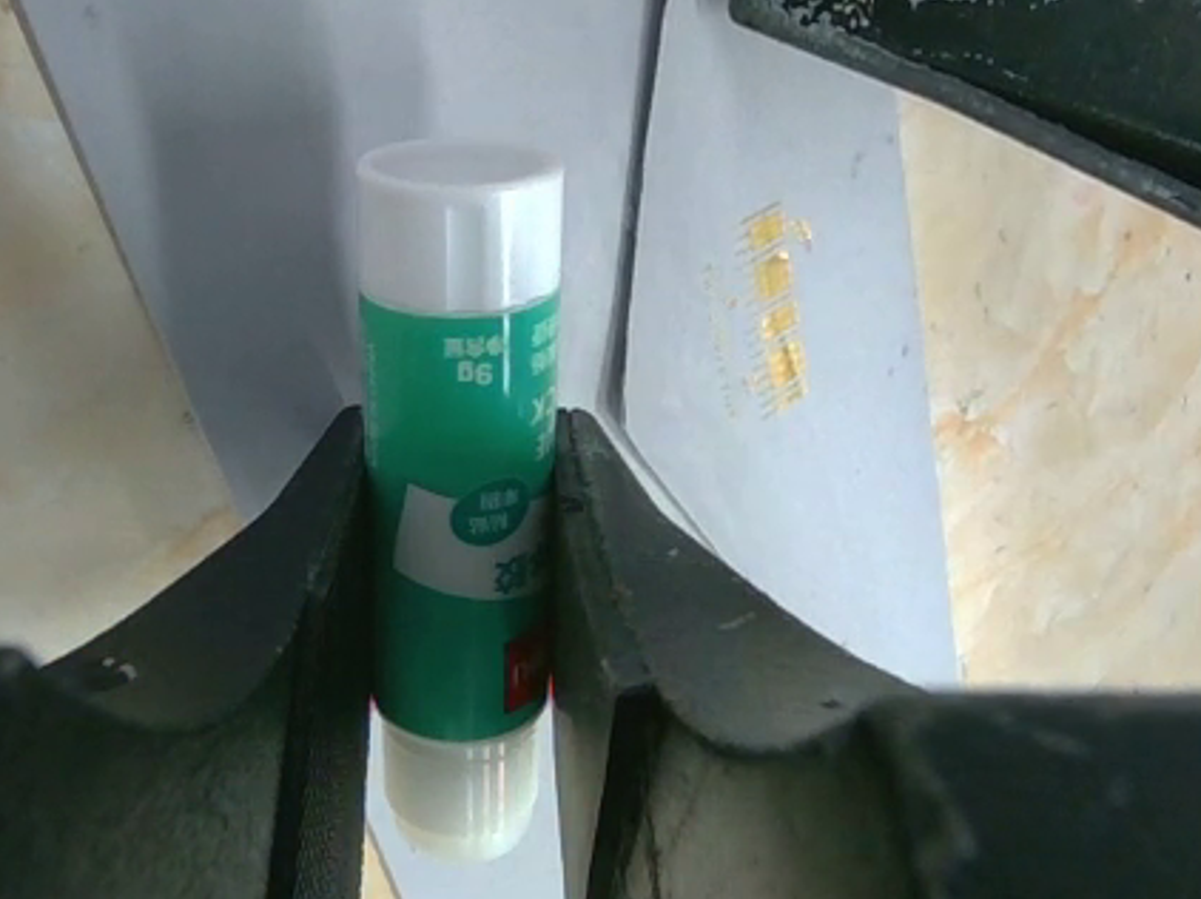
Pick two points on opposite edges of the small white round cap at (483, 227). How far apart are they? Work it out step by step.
Physical size ≈ 1.8 cm
Endpoints: (357, 227), (559, 227)
Apparent size = 559 − 357 = 202 px
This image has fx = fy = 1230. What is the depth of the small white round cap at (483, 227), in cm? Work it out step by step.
Depth = focal length × physical size ÷ apparent size = 1230 × 1.8 ÷ 202 = 11.0 cm
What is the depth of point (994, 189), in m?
0.199
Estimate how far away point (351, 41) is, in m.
0.139
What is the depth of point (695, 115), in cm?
16.5
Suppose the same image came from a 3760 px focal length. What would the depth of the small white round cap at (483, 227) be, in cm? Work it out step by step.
Depth = focal length × physical size ÷ apparent size = 3760 × 1.8 ÷ 202 = 33.5 cm
